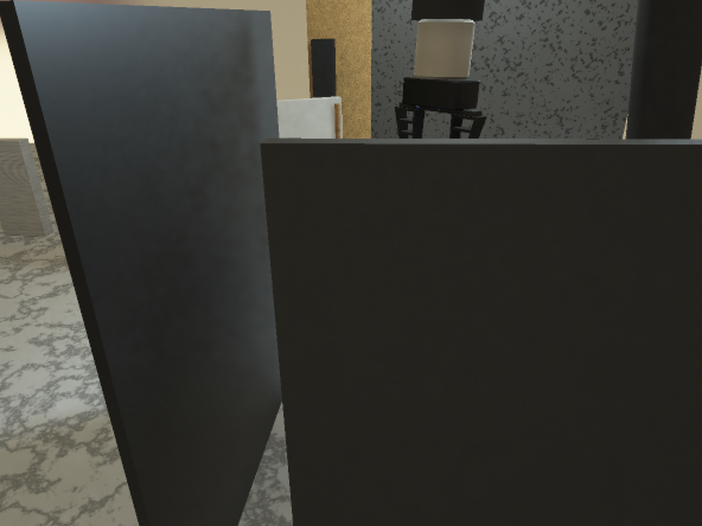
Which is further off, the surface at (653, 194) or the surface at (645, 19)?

The surface at (645, 19) is farther.

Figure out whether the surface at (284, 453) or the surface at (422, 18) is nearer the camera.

The surface at (422, 18), it seems.

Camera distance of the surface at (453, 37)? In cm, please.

57.7 cm, roughly.

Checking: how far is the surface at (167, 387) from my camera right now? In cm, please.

Roughly 90.0 cm from the viewpoint.

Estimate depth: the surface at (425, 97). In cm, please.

Roughly 61.7 cm.

